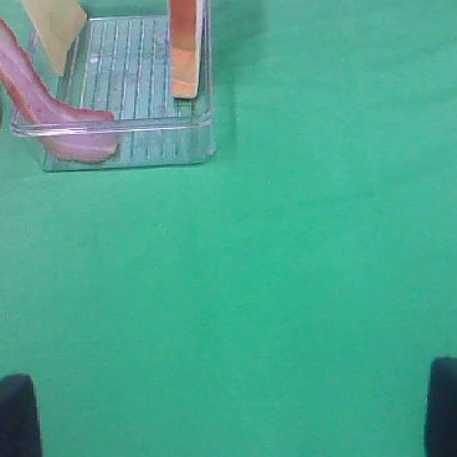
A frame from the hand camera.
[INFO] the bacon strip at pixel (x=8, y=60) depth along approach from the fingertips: 0.307 m
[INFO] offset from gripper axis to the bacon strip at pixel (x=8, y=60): 0.127 m left and 0.042 m up
